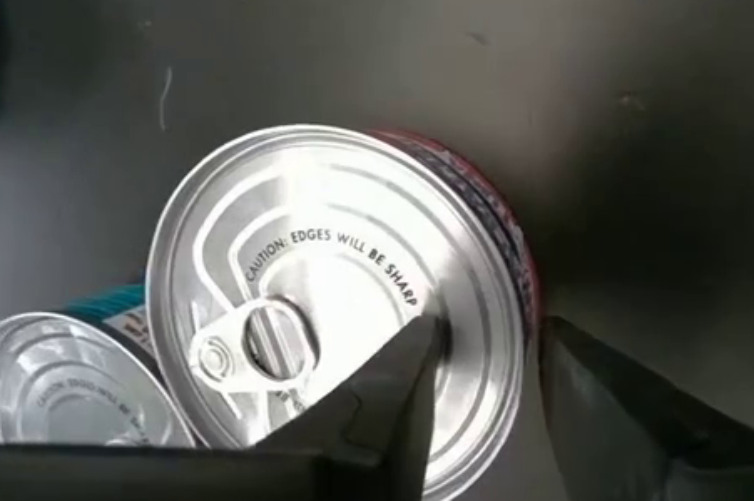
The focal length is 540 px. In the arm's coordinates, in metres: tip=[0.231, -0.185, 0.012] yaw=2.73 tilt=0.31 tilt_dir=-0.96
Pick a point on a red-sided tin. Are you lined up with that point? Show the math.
Red-sided tin: pixel (341, 299)
Spot straight below the gripper: (471, 337)
Error right in the image: about -0.024 m
Error up in the image: about 0.009 m
Image right, in the arm's axes = (cos(yaw), sin(yaw)) = (cos(2.73), sin(2.73)) = (-0.916, 0.400)
Image up, in the arm's axes = (-sin(yaw), cos(yaw)) = (-0.400, -0.916)
Move = error right * image right + error up * image up = -0.024 * (-0.916, 0.400) + 0.009 * (-0.400, -0.916) = (0.018, -0.018) m
Goal = tip + move = (0.231, -0.185) + (0.018, -0.018) = (0.249, -0.203) m
Length of the move = sqrt(0.018^2 + (-0.018)^2) = 0.025 m
Lined up (within 0.02 m)? 0.025 >= 0.02, so no
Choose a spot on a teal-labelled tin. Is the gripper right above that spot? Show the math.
Teal-labelled tin: pixel (66, 381)
Spot straight below the gripper: (471, 337)
Error right in the image: about -0.094 m
Error up in the image: about -0.016 m
Image right, in the arm's axes = (cos(yaw), sin(yaw)) = (cos(2.73), sin(2.73)) = (-0.916, 0.400)
Image up, in the arm's axes = (-sin(yaw), cos(yaw)) = (-0.400, -0.916)
Move = error right * image right + error up * image up = -0.094 * (-0.916, 0.400) + (-0.016) * (-0.400, -0.916) = (0.093, -0.023) m
Goal = tip + move = (0.231, -0.185) + (0.093, -0.023) = (0.324, -0.208) m
Length of the move = sqrt(0.093^2 + (-0.023)^2) = 0.096 m
Lined up (within 0.02 m)? 0.096 >= 0.02, so no
